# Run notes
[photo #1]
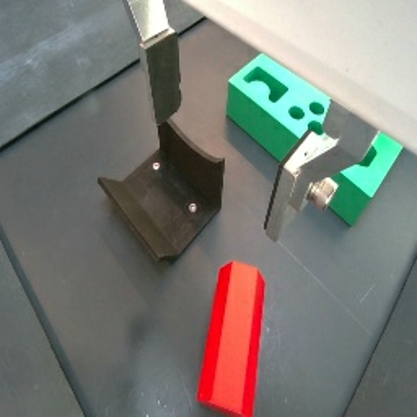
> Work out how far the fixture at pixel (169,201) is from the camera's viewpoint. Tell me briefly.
Estimated at 341mm.
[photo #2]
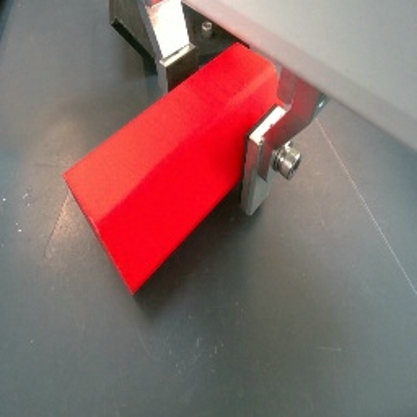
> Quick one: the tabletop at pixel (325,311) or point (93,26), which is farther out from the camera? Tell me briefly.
Point (93,26) is further.
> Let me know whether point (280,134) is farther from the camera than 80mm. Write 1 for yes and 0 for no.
1
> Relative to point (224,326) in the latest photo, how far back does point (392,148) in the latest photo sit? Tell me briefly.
46mm more distance.
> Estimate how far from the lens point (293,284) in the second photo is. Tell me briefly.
Roughly 124mm from the viewpoint.
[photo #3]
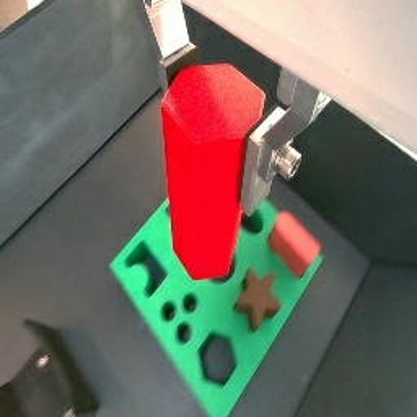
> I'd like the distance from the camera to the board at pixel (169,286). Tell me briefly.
It's roughly 375mm from the lens.
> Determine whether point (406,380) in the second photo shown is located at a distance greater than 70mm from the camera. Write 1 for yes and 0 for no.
1
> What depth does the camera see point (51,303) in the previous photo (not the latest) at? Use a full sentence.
The camera is 124mm from point (51,303) in the previous photo (not the latest).
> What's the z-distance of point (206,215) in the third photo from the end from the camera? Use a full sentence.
Point (206,215) in the third photo from the end sits about 331mm away.
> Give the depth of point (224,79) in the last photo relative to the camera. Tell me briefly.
Depth: 132mm.
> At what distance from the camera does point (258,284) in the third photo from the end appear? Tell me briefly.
Around 258mm.
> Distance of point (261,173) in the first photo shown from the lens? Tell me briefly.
About 371mm from the camera.
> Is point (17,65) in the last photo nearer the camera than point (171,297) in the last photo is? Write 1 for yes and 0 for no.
0
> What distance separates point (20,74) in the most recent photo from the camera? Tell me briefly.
Around 452mm.
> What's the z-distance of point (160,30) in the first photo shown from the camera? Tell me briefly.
Estimated at 152mm.
